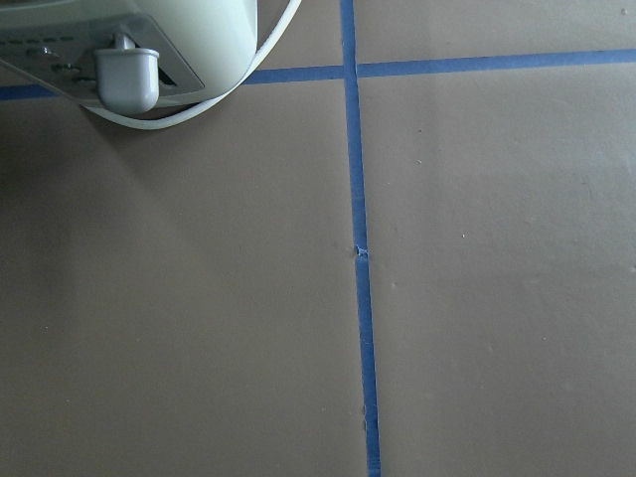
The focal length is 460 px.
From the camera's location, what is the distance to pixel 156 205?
341 millimetres

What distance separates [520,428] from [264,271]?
0.741 feet

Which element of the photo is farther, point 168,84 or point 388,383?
point 388,383

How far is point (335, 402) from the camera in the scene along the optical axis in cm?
34.6

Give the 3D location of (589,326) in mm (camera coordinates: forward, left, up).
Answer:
(347, -204, -64)

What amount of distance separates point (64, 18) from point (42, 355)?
26.0cm

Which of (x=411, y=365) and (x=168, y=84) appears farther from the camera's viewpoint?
(x=411, y=365)

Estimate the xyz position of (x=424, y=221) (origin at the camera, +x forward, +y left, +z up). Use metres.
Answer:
(0.344, -0.079, 0.015)

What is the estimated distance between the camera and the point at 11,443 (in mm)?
344

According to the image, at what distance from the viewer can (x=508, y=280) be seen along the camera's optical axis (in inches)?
13.61

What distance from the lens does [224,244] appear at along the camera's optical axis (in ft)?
1.12

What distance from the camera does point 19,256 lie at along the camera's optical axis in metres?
0.34

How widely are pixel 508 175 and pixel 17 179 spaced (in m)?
0.36

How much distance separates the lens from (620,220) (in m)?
0.34

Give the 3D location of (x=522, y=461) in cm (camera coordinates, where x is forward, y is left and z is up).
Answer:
(34.9, -15.4, -16.7)

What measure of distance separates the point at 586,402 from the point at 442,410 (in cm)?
11.0

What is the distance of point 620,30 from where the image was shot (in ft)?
1.12

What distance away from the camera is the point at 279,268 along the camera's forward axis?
34.4 centimetres

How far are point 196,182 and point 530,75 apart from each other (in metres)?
0.26

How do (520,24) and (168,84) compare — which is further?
(520,24)

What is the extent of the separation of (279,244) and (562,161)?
0.721ft
